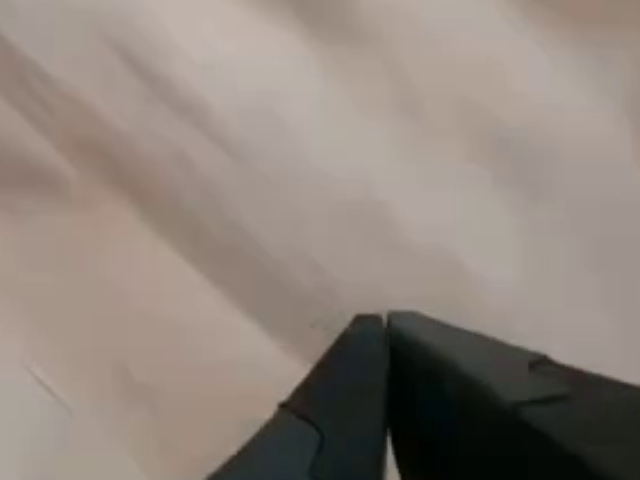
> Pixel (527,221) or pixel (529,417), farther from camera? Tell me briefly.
Pixel (527,221) is the more distant one.
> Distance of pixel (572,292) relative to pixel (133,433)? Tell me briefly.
About 4.2 inches.
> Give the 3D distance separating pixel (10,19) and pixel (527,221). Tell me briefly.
Close to 5.6 inches.
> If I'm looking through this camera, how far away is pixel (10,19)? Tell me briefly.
7.6 inches, roughly.
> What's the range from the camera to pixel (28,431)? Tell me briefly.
I'd say 7.0 inches.
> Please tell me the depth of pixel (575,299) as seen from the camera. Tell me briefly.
I'd say 6.6 inches.
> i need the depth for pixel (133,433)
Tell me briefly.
I'd say 6.9 inches.
